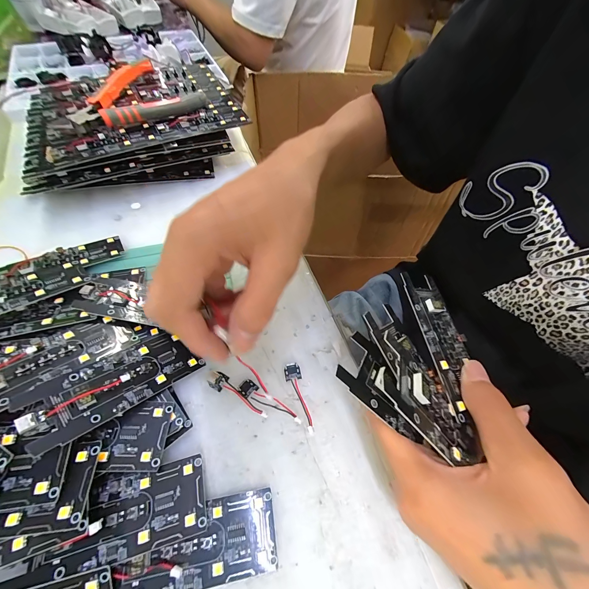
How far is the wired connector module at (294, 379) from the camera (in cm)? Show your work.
Edge pixels: (293, 363), (309, 432)
Actual span across the line of sight ≈ 5.2 cm
Span in pixels = √((309 − 293)² + (432 − 363)²) = 71 px
Focal length ≈ 260 px
Distance = focal length × actual span ÷ span in pixels = 260 × 5.2 ÷ 71 = 19.0 cm
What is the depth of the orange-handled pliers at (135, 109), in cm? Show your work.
Edge pixels: (70, 121), (199, 90)
Actual span across the line of sight ≈ 15.4 cm
Span in pixels = √((199 − 70)² + (121 − 90)²) = 133 px
Distance = focal length × actual span ÷ span in pixels = 260 × 15.4 ÷ 133 = 30.1 cm
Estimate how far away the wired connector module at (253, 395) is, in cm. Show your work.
Edge pixels: (244, 379), (299, 423)
Actual span across the line of sight ≈ 5.1 cm
Span in pixels = √((299 − 244)² + (423 − 379)²) = 70 px
Distance = focal length × actual span ÷ span in pixels = 260 × 5.1 ÷ 70 = 18.9 cm
